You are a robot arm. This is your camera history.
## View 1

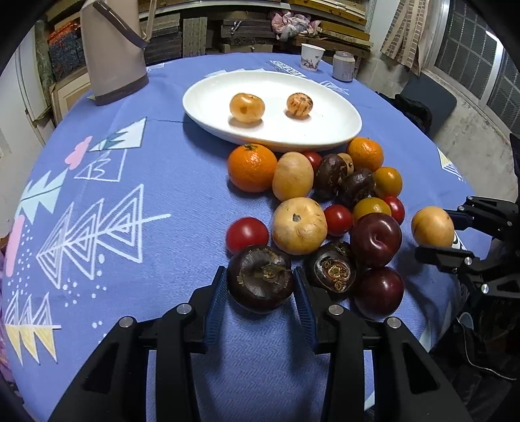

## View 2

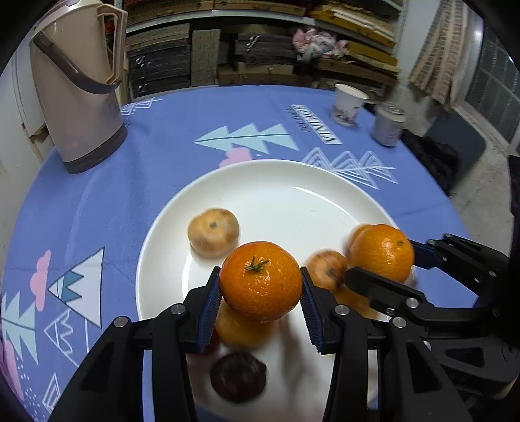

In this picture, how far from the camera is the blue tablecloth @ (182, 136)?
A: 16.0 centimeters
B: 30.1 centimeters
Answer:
B: 30.1 centimeters
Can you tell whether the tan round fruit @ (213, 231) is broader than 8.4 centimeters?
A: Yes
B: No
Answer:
B: No
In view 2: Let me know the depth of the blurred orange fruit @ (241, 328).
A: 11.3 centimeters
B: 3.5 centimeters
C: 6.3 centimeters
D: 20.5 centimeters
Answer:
A: 11.3 centimeters
